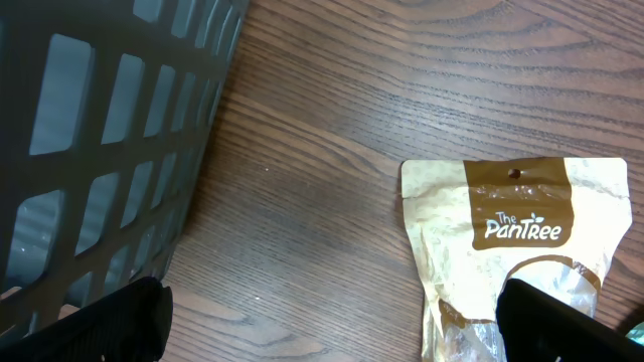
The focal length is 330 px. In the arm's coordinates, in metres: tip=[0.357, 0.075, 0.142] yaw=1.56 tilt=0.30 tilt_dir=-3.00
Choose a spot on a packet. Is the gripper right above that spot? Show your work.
Packet: at (524, 219)
Spot straight below the gripper: (331, 194)
Gap right in the image ≈ 0.129 m
Gap up in the image ≈ -0.011 m
Image right, in the arm's axes = (cos(yaw), sin(yaw)) = (cos(1.56), sin(1.56)) = (0.011, 1.000)
Image up, in the arm's axes = (-sin(yaw), cos(yaw)) = (-1.000, 0.011)
Move = gap right × image right + gap up × image up = 0.129 × (0.011, 1.000) + (-0.011) × (-1.000, 0.011) = (0.012, 0.129) m
Goal = tip + move = (0.357, 0.075) + (0.012, 0.129) = (0.369, 0.204) m
Distance to move = √(0.012² + 0.129²) = 0.130 m
Lined up (within 0.02 m)? 0.130 ≥ 0.02, so no
